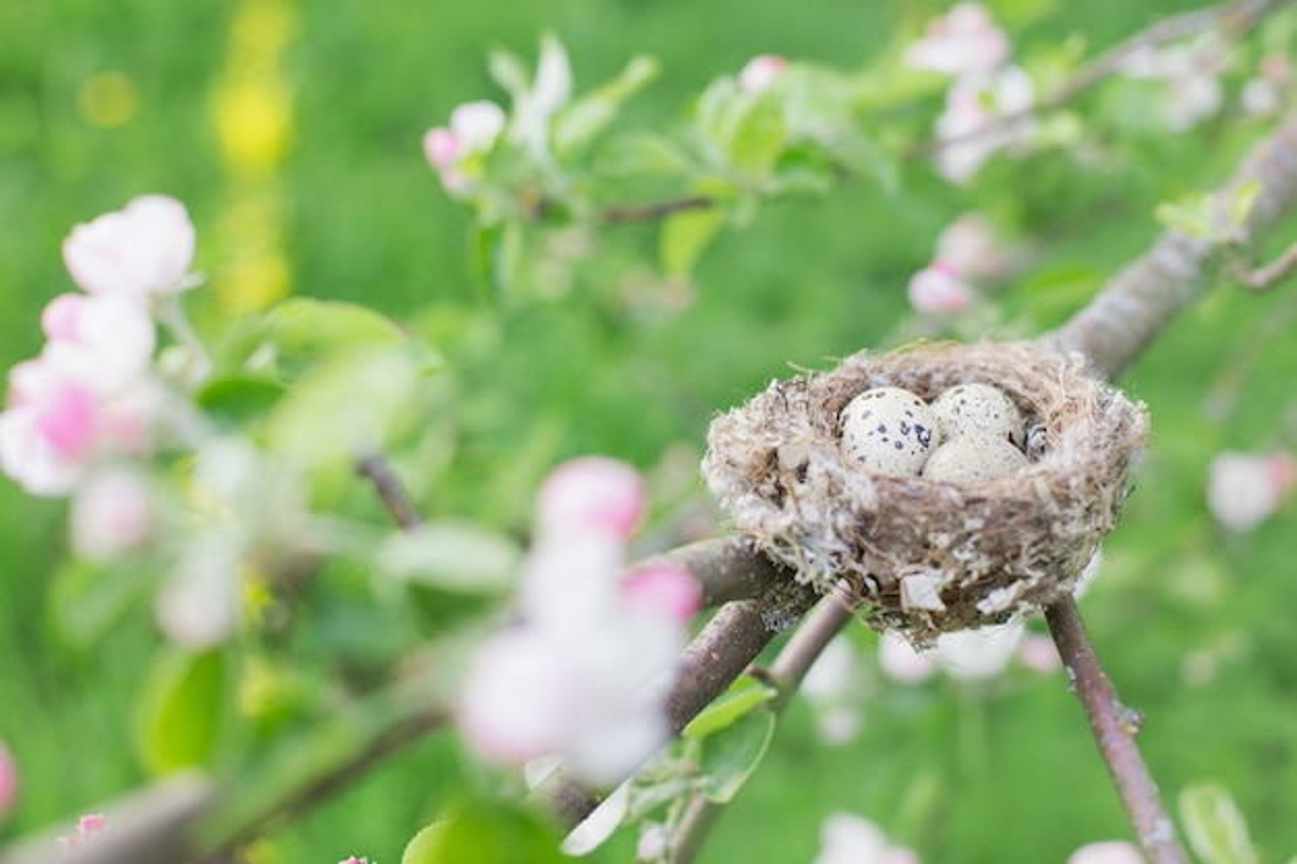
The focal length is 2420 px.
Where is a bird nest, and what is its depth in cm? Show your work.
Position in the image: (931, 519)
Edges: (711, 490), (1126, 481)
Apparent size = sqrt((1126 - 711)^2 + (490 - 481)^2) = 415 px
True size ≈ 12.0 cm
Distance from the camera = focal length * true size / apparent size = 2420 * 12.0 / 415 = 70.0 cm
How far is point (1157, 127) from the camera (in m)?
0.999
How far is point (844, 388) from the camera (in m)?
0.821
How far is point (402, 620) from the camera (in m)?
0.454
